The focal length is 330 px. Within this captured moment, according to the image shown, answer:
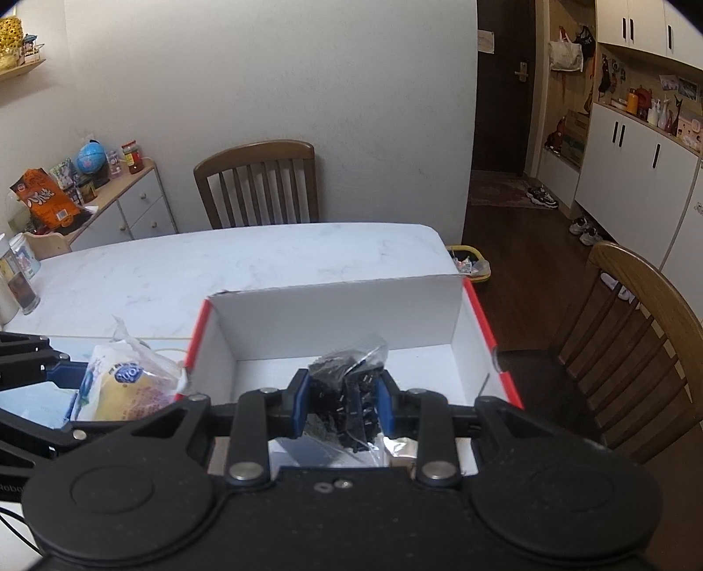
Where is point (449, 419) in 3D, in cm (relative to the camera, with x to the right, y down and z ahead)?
(2.7, 3.1, 7.8)

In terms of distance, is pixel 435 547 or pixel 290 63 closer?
pixel 435 547

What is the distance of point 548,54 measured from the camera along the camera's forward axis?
1.659 meters

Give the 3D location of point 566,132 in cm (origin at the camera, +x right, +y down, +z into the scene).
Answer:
(171.0, -129.5, 184.7)

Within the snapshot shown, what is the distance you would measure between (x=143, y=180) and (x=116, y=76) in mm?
488

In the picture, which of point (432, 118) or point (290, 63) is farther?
point (432, 118)

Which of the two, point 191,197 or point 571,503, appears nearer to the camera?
point 571,503

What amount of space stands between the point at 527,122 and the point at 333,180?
89.25 inches

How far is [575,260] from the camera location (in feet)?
5.550

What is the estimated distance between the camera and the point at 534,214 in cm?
211.6

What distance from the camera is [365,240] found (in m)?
0.577

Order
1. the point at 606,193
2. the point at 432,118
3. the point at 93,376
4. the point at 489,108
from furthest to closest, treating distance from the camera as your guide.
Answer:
the point at 489,108 → the point at 606,193 → the point at 432,118 → the point at 93,376

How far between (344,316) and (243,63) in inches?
41.28

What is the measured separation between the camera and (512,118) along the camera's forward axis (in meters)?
2.253

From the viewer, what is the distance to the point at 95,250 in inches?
26.13

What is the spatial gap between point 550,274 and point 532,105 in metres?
1.691

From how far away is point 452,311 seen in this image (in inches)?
13.83

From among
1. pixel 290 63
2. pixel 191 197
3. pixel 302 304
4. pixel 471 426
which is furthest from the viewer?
pixel 191 197

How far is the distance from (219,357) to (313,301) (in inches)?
4.77

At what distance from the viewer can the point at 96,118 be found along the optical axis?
92.4cm

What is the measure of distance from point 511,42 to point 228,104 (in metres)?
2.407

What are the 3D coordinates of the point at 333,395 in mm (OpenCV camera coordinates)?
(-4, 37, 122)

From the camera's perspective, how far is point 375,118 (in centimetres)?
103.0
